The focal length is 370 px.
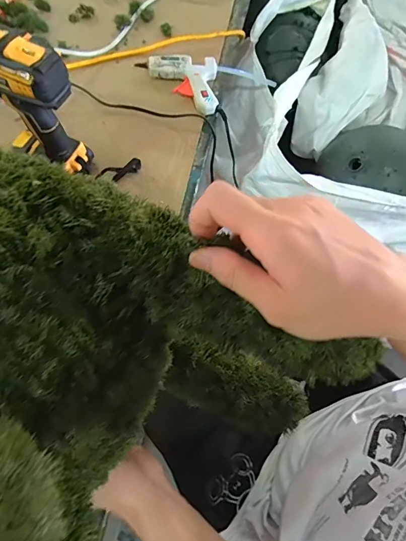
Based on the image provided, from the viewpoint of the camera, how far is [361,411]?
0.510m

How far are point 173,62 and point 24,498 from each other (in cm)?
65.9

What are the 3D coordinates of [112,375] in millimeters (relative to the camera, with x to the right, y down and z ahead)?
(-62, 72, 258)

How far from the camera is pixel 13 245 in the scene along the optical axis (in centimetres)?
24.0

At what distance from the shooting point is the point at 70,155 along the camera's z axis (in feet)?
1.700

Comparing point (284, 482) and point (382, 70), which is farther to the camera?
point (382, 70)

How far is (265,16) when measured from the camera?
31.17 inches

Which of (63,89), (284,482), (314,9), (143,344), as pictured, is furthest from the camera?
(314,9)

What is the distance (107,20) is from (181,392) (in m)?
0.712

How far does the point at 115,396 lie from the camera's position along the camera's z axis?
0.258 meters

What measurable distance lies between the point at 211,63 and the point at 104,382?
1.955 ft

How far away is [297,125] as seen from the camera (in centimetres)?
74.9

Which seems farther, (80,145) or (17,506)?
(80,145)

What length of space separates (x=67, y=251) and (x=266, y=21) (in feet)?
2.565

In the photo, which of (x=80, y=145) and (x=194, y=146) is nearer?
(x=80, y=145)

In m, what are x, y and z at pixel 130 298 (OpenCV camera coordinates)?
(-0.051, 0.020, 0.264)

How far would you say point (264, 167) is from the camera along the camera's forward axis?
0.602 meters

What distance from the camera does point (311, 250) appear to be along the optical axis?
197mm

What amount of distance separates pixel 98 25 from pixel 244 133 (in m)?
0.344

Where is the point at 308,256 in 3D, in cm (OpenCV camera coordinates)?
(5.5, -0.8, 19.7)

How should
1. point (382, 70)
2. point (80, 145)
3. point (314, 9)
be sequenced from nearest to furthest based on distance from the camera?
point (80, 145)
point (382, 70)
point (314, 9)

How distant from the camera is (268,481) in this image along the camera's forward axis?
0.492m

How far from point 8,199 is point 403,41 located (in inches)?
37.51
